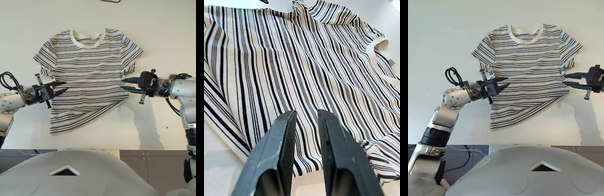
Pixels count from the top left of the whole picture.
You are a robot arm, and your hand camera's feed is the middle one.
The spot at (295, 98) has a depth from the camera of 16.9 centimeters.
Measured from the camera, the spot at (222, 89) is 14.8 centimeters away.
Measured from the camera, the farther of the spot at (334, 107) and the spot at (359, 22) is the spot at (359, 22).
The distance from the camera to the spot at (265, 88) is 16.4 centimeters.
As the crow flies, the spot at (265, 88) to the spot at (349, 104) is 12.5 centimeters.
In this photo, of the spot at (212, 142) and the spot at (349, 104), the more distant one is the spot at (349, 104).
